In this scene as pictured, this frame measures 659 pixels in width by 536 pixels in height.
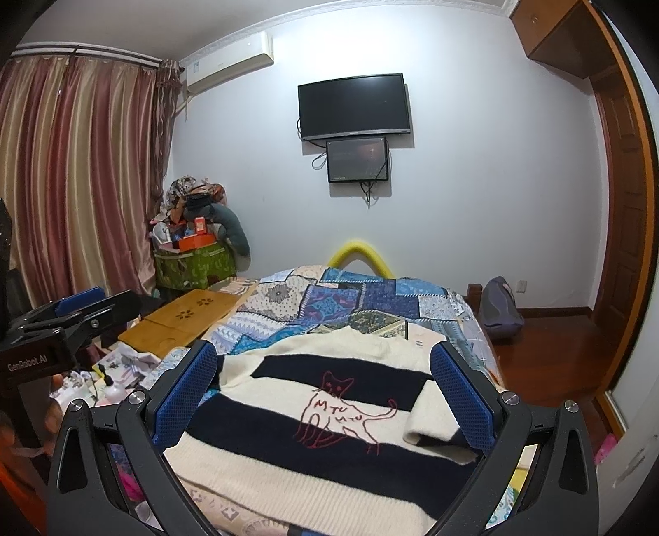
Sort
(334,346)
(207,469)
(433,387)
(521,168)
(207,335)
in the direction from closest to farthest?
(207,469) < (433,387) < (334,346) < (207,335) < (521,168)

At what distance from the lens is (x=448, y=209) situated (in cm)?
148.7

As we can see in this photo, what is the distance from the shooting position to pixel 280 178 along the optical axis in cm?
175.1

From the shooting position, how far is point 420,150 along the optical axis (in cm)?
141.9

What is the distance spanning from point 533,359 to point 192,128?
123.73 inches

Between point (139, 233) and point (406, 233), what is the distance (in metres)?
2.035

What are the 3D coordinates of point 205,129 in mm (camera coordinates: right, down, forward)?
(-1013, -1260, 1794)

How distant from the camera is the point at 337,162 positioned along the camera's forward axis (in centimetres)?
152.7

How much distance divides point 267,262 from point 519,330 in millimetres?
1875

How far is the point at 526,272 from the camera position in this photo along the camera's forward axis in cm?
141.9

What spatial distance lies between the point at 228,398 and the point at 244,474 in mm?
161

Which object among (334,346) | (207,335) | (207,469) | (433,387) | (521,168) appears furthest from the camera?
(521,168)

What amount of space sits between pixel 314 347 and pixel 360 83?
5.364ft

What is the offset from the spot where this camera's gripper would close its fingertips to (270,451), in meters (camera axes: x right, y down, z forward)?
(-0.062, 0.175, 0.117)

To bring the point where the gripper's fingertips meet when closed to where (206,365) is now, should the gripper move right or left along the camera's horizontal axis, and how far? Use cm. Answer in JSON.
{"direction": "left", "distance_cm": 5.1}

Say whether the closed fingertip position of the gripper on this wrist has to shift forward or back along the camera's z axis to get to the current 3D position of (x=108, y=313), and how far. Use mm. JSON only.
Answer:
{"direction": "back", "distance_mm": 30}

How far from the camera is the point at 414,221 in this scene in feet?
5.180

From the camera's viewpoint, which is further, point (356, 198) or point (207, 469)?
point (356, 198)

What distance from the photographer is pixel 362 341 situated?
1.724ft

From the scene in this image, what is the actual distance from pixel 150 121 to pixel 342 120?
1705 millimetres

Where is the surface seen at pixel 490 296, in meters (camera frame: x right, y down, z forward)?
(1.110, 0.148, 1.405)

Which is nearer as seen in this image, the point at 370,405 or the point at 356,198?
the point at 370,405

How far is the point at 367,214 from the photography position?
165.7 centimetres

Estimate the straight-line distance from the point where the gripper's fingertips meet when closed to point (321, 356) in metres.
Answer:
0.383

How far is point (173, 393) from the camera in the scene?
0.235 ft

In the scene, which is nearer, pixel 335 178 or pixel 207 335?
pixel 207 335

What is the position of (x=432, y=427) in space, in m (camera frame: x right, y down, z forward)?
(0.143, 0.197, 0.262)
